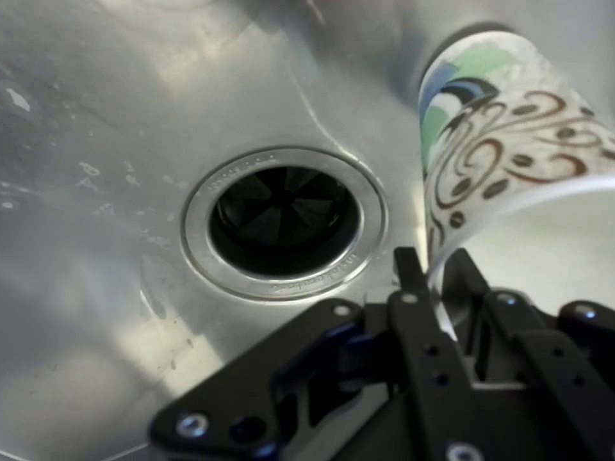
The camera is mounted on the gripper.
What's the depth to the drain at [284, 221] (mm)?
308 mm

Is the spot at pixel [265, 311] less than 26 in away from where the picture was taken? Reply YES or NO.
YES

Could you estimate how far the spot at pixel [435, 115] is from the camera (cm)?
18 cm

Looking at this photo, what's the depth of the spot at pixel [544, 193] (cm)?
12 cm

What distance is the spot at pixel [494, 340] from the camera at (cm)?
12 cm

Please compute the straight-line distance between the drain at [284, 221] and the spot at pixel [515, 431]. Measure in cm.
24 cm

